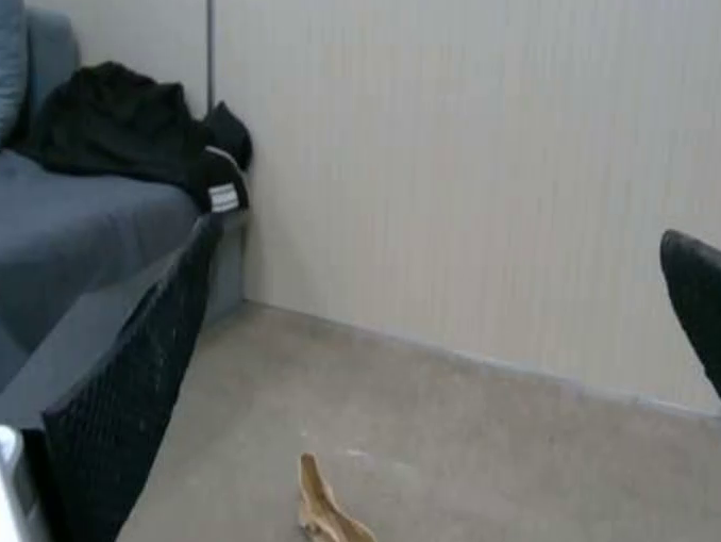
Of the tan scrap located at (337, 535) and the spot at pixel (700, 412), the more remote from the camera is the spot at pixel (700, 412).
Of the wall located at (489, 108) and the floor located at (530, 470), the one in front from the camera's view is the floor.
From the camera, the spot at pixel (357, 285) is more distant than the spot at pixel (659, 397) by 228 mm.
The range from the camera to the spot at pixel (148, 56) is 1441 mm.
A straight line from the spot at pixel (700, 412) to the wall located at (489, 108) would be 685 mm long.
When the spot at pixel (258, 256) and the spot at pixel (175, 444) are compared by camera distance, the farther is the spot at pixel (258, 256).
